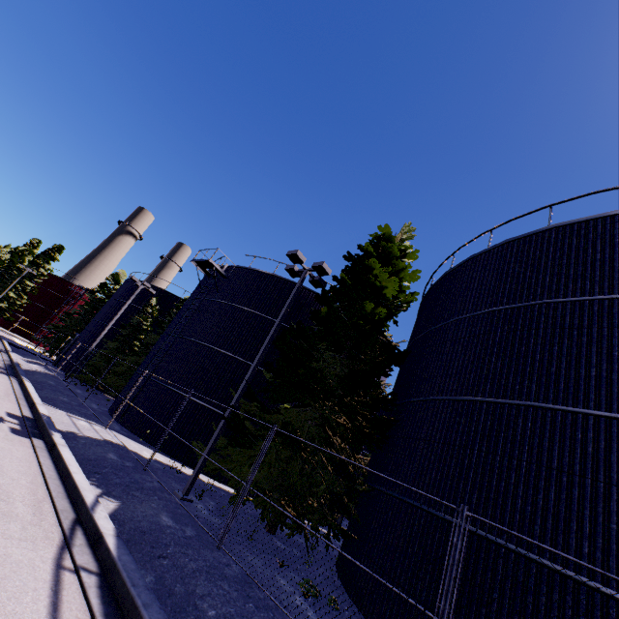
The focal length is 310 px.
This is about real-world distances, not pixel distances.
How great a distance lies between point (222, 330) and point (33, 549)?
49.5 ft

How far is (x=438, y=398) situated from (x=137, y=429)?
52.5 ft

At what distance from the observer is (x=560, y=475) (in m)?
6.43

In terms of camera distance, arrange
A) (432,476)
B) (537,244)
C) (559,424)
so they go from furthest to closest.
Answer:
(537,244) → (432,476) → (559,424)

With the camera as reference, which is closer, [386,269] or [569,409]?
[569,409]

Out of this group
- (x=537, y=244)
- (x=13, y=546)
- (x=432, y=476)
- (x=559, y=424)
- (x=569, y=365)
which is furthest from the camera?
(x=537, y=244)

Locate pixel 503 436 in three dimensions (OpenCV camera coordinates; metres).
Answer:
(4.76, 3.12, 7.59)

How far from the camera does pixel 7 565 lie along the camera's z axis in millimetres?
4105

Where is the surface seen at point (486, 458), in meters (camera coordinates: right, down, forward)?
(4.34, 3.67, 7.61)

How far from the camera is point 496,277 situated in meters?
10.7

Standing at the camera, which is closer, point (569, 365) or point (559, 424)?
point (559, 424)

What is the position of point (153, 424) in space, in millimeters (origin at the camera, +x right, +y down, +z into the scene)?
(-8643, 6342, 17125)

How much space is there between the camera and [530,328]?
8664 millimetres

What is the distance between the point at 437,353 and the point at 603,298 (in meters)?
4.76

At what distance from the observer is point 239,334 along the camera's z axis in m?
19.2

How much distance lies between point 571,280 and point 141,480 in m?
14.4

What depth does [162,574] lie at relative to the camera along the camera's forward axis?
18.5ft

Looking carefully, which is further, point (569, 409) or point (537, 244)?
point (537, 244)

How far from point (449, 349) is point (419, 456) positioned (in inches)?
144

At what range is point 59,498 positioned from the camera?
20.8ft

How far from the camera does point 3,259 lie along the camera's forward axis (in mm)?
53219

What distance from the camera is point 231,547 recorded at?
8.15m

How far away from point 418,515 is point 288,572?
387cm
